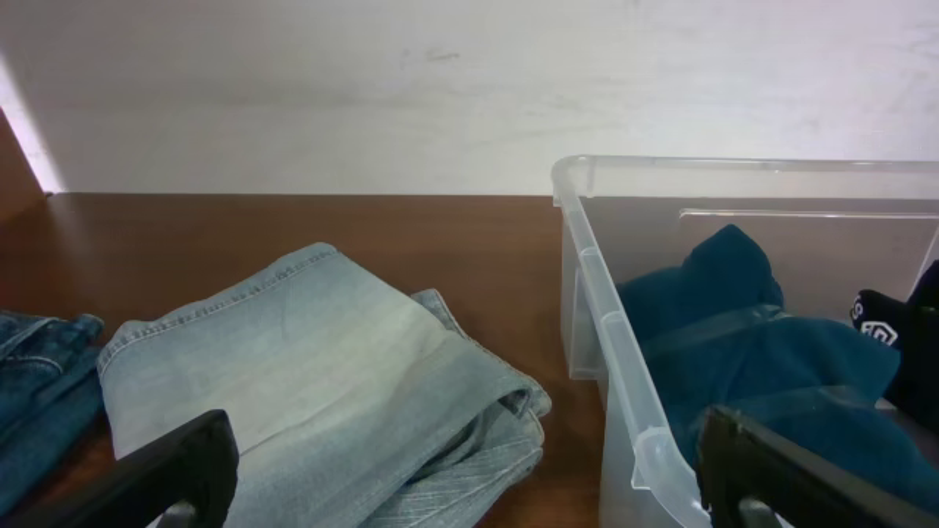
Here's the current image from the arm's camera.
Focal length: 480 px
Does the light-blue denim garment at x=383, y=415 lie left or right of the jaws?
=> Left
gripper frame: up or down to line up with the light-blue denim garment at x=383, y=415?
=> Down
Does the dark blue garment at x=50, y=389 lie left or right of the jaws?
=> Left
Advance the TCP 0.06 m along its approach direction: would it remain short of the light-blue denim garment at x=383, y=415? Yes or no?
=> Yes
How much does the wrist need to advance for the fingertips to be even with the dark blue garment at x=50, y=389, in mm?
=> Roughly 146 mm
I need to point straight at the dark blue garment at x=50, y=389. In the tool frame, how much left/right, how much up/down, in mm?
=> Left 248 mm, down 116 mm
